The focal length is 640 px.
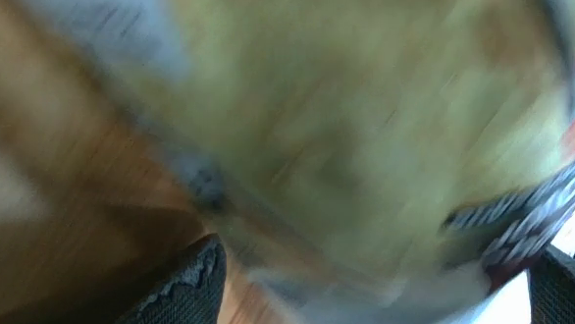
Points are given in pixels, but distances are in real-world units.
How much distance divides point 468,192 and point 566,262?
47 millimetres

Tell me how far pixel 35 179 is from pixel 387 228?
0.181 feet

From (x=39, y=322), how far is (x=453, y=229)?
2.84 inches

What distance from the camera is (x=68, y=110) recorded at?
0.107 metres

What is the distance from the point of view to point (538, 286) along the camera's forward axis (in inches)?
5.23

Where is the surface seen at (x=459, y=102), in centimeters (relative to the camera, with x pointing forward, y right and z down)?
(7.7, 2.1, -0.7)

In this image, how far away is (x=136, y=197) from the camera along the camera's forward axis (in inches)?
5.10

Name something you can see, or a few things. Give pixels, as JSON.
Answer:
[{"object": "blurred bag", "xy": [375, 62]}]

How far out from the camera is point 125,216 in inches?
5.03

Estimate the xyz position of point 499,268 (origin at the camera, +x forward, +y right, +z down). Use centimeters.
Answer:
(10.6, 3.7, 1.8)

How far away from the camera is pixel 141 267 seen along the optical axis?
5.41 inches

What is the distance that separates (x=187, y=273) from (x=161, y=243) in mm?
18

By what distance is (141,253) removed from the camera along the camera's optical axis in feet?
0.447

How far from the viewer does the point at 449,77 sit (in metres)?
0.075

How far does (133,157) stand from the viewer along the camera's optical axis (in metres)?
0.125
